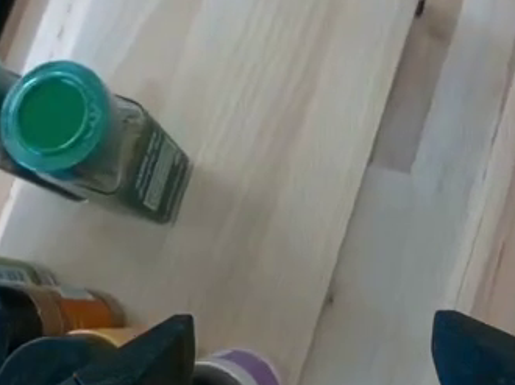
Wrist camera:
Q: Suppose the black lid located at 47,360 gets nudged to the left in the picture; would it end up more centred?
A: No.
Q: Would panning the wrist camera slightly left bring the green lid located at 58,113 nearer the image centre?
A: Yes.
